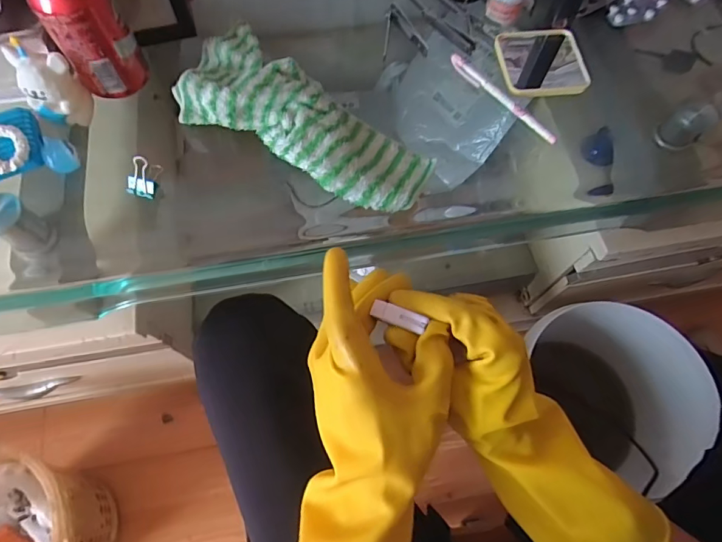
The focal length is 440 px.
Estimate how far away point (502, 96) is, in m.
0.454
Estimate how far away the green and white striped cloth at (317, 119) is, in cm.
42.7
